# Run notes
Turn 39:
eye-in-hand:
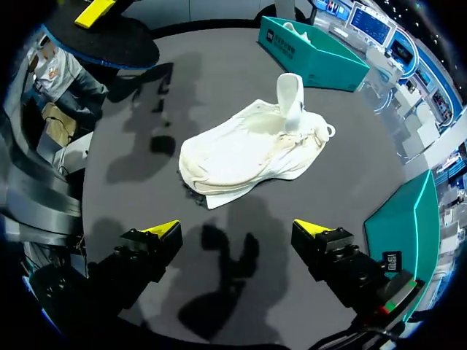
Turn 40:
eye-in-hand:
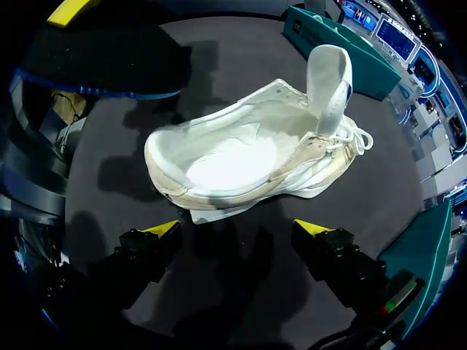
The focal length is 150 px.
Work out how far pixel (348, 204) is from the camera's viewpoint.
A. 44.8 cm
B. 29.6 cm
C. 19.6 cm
C.
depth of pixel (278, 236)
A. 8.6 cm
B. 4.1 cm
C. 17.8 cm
C.
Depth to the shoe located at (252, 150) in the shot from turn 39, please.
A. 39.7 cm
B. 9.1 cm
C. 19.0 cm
C.
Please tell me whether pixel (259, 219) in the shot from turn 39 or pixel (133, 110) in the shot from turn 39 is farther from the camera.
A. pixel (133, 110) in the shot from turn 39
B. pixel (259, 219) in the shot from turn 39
A.
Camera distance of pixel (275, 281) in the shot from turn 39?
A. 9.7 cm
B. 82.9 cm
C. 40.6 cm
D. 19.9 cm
D.
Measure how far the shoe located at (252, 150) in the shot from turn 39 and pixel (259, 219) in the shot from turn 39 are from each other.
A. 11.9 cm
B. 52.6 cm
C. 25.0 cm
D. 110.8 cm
A.
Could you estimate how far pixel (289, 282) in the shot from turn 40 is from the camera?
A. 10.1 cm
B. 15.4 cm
B.
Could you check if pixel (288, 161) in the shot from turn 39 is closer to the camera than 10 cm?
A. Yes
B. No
B.
